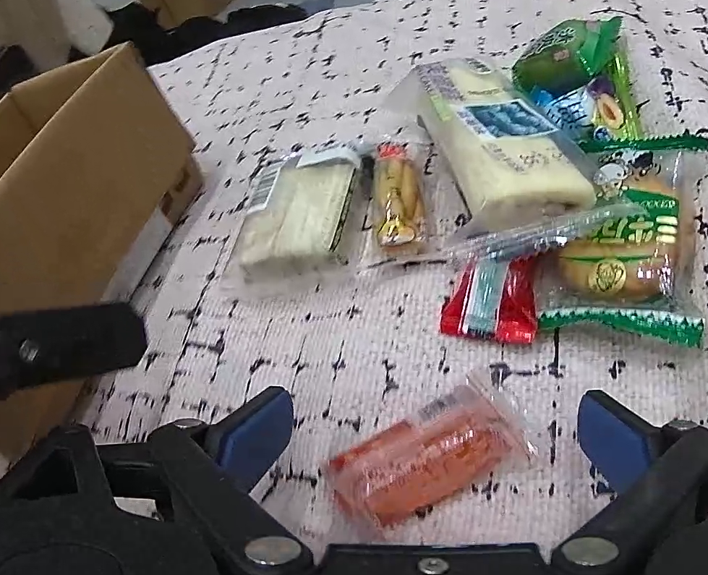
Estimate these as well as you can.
the red packet at 491,299 depth (from camera) ... 18.2 cm
point 207,7 depth ... 173.6 cm
depth of the long pale roll at 509,144 ... 17.4 cm
the orange wrapped snack at 429,458 camera range ... 15.1 cm
depth to the green-trimmed bun packet at 628,252 ... 15.6 cm
depth of the green sweet at 563,53 ... 20.4 cm
camera-to-white layered cake packet at 299,216 distance ... 22.8 cm
camera-to-point 186,410 distance ... 21.8 cm
